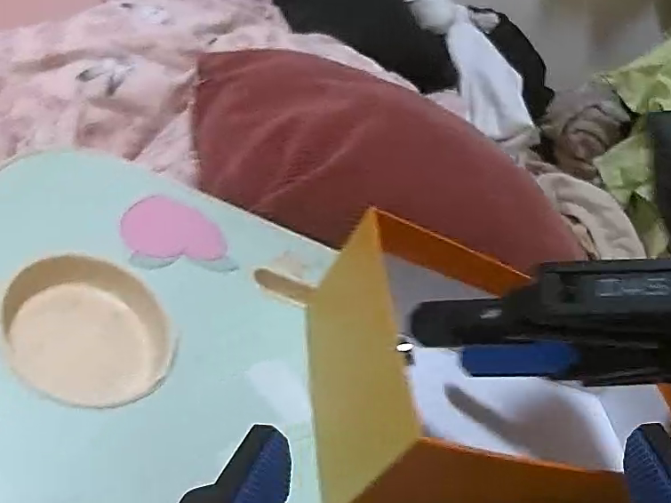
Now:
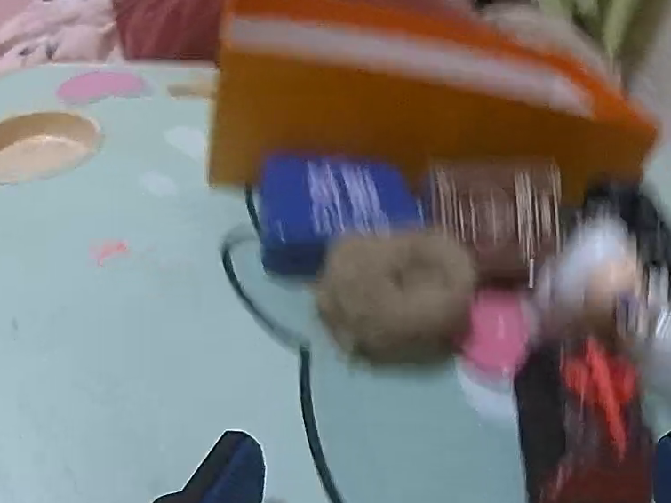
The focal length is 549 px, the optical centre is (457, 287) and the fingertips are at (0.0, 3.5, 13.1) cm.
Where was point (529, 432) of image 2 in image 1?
out of view
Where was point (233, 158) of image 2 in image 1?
[341, 500]
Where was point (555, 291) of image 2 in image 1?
out of view
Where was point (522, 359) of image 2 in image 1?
out of view
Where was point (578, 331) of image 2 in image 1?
out of view
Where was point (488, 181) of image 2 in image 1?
out of view
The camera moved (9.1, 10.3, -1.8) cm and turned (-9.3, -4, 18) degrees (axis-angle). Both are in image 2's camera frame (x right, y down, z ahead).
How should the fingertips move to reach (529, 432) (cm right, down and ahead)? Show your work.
In image 1: out of view, so can't triangulate
Estimated depth ≈ 17.2 cm
Right of the camera ≈ 2.3 cm
Down from the camera ≈ 4.7 cm
From the fingertips = (right, down, depth) − fingertips = (2.3, 4.7, 17.2) − (0.0, 3.5, 13.1) = (2.3, 1.2, 4.1) cm
Would closing now pinch that exact spot? no
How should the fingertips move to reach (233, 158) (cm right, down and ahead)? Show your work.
In image 1: (341, 500)
Lens distortion: too large to triangulate
Estimated depth ≈ 22.6 cm
Right of the camera ≈ -10.0 cm
Down from the camera ≈ -5.7 cm
From the fingertips = (right, down, depth) − fingertips = (-10.0, -5.7, 22.6) − (0.0, 3.5, 13.1) = (-10.0, -9.2, 9.5) cm
Would closing now pinch that exact spot? no
